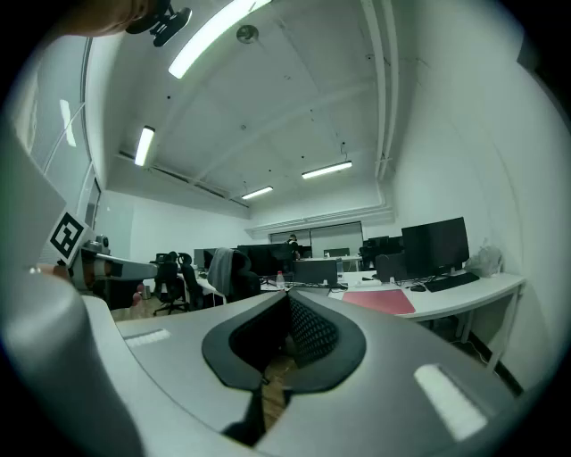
How far does the mat at column 379, row 301 sit from the spot at pixel column 343, row 280? Measure in feet. Reply in plain English. It may not be in the frame, in which case answer can't see it. They're about 2.1 feet apart.
